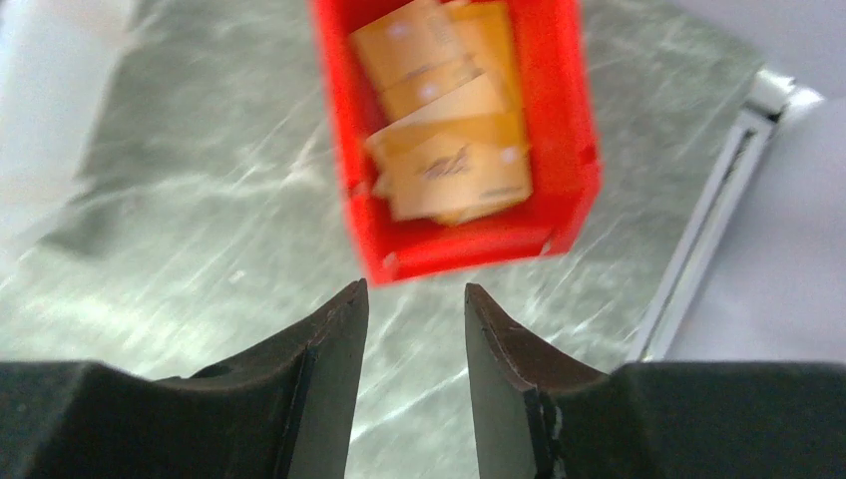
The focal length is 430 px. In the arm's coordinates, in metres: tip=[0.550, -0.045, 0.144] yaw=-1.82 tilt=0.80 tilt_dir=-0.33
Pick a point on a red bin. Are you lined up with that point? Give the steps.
Red bin: at (406, 248)
Where the gripper would land if lowered straight down: (408, 259)
Error right in the image ≈ -0.001 m
Error up in the image ≈ 0.006 m
Image right, in the arm's axes = (cos(yaw), sin(yaw)) = (cos(-1.82), sin(-1.82)) = (-0.247, -0.969)
Image up, in the arm's axes = (-sin(yaw), cos(yaw)) = (0.969, -0.247)
Move = error right · image right + error up · image up = -0.001 · (-0.247, -0.969) + 0.006 · (0.969, -0.247) = (0.006, -0.001) m
Target = tip + move = (0.550, -0.045) + (0.006, -0.001) = (0.556, -0.046) m
Distance to move = √(0.006² + (-0.001)²) = 0.006 m
Lined up (within 0.02 m)? 0.006 < 0.02, so yes
